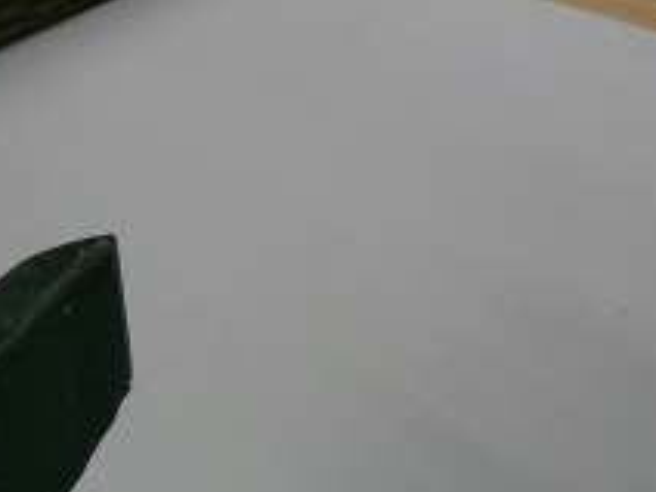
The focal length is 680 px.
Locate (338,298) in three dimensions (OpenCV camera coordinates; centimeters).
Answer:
(0.5, 2.1, 27.1)

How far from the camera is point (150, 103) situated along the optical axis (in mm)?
383

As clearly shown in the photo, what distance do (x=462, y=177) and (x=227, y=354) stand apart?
139 mm

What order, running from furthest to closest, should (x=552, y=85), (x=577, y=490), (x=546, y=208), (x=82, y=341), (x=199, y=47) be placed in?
(x=199, y=47) → (x=552, y=85) → (x=546, y=208) → (x=577, y=490) → (x=82, y=341)

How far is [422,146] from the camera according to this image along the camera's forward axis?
1.101ft

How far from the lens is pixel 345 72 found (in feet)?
1.285

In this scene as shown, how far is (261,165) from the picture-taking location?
0.334 m

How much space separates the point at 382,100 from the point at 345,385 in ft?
0.598

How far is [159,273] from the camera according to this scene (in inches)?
11.33

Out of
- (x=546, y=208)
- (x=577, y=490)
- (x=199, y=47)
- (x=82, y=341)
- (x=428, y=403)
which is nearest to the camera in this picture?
(x=82, y=341)

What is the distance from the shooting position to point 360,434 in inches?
8.99

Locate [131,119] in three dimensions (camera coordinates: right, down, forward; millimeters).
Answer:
(-107, -70, 372)

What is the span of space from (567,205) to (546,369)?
0.091 metres

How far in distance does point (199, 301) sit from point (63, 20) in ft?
0.945

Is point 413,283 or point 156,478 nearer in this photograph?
point 156,478

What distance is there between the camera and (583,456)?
0.215m

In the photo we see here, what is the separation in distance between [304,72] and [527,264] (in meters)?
0.189

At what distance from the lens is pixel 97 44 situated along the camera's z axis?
43.6cm

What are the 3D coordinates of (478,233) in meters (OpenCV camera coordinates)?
(0.066, -0.005, 0.290)

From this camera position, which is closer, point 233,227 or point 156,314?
point 156,314

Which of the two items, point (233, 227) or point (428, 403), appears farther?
point (233, 227)

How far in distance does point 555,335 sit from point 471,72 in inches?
7.42

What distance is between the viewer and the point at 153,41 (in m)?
0.433
